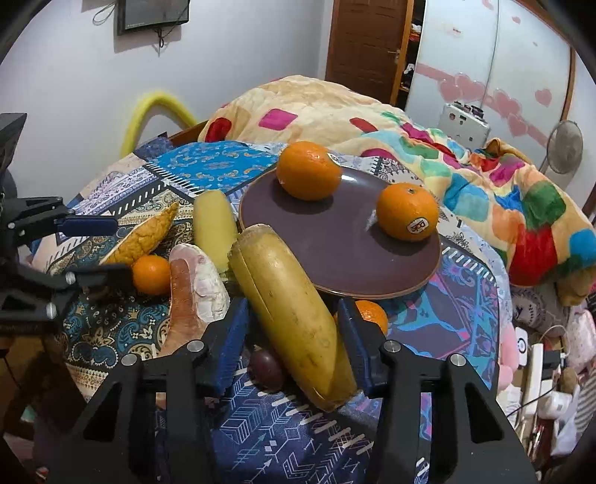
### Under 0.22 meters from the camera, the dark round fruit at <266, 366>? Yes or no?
yes

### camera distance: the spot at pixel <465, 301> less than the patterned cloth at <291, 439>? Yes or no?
no

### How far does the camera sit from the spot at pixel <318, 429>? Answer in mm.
about 101 millimeters

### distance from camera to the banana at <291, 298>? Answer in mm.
about 107 millimeters

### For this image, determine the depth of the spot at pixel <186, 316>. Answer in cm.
about 11.2 centimeters

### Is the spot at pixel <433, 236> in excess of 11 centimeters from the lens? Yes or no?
yes

